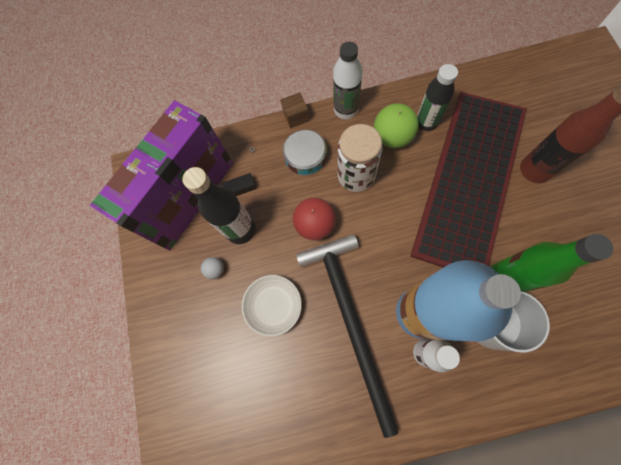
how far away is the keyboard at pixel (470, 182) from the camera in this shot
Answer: 655 millimetres.
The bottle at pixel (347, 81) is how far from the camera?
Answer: 622 millimetres.
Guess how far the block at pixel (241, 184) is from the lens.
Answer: 681 millimetres.
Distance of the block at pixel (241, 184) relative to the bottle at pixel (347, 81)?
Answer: 269 millimetres.
